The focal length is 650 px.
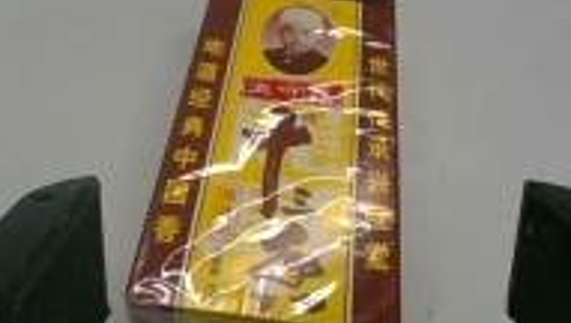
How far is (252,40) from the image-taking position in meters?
0.190

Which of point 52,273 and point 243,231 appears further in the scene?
point 243,231

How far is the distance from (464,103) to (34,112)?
0.450ft

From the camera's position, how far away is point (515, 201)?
19.0cm

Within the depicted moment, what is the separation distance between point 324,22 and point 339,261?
0.084m

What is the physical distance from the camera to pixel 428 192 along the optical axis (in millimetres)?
190

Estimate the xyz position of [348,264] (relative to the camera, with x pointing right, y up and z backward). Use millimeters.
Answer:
(14, -23, -143)

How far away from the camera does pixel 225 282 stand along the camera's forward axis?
5.43 inches

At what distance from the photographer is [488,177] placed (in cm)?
19.5

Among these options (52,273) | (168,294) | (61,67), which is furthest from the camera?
(61,67)

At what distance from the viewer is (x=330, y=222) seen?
0.491 ft

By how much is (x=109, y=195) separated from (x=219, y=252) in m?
0.053

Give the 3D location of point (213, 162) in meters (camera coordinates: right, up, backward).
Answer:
(-0.018, 0.000, -0.159)

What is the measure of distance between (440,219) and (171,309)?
85mm

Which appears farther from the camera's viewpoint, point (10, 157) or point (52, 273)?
point (10, 157)

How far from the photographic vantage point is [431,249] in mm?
177

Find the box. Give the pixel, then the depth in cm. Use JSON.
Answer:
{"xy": [273, 186], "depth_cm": 15.5}

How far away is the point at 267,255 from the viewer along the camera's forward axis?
0.143m
